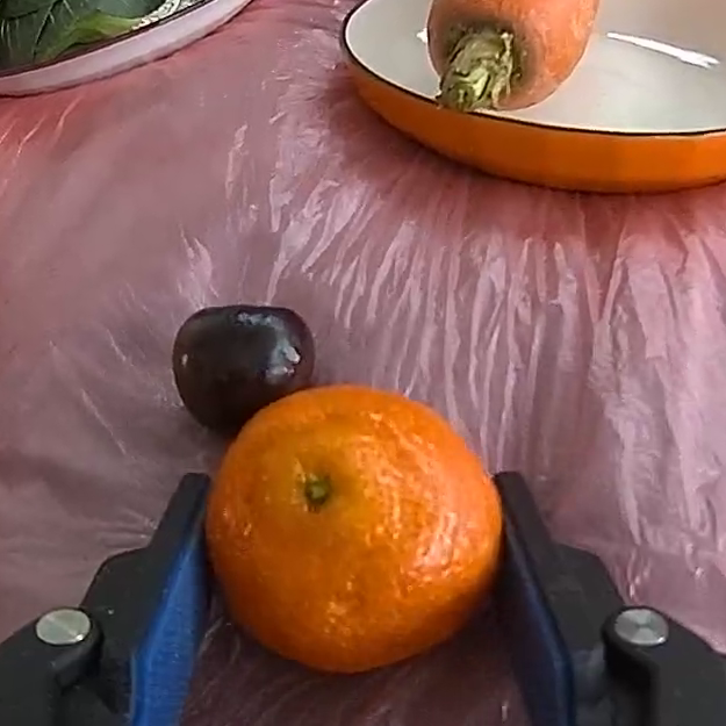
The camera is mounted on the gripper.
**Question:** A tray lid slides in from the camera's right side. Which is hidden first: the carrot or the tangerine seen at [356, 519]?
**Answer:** the carrot

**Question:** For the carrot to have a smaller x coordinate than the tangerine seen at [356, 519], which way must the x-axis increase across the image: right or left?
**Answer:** left

